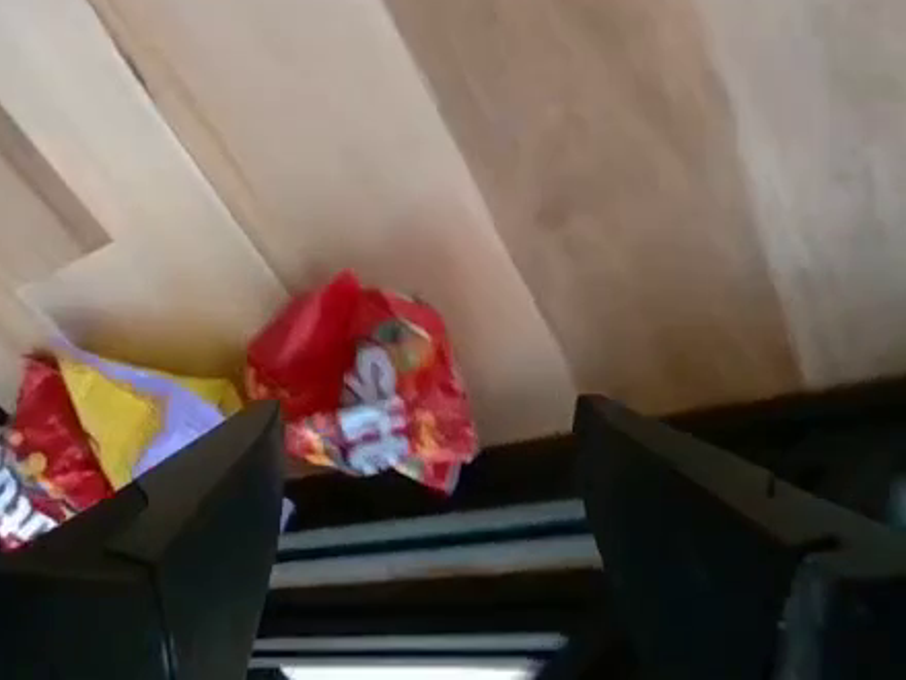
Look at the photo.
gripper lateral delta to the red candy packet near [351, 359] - left: 1.6 centimeters
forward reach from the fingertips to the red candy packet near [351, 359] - 2.7 centimeters
